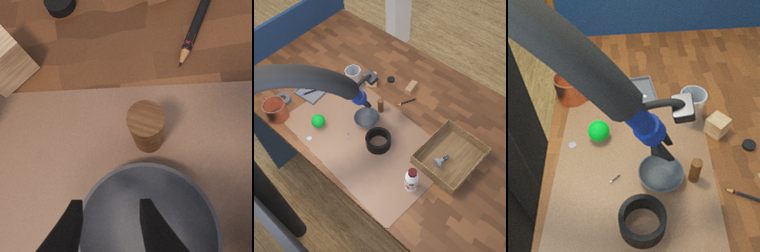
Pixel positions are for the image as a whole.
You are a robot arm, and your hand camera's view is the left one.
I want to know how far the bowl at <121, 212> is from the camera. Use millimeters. 221 millimeters
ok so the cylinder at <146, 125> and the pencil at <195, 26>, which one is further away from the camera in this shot The pencil
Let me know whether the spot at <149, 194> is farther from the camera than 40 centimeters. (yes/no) No
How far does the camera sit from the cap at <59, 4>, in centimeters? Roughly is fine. 28 centimeters
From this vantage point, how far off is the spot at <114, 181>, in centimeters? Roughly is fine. 21 centimeters
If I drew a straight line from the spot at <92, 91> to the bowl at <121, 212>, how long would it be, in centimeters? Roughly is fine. 12 centimeters
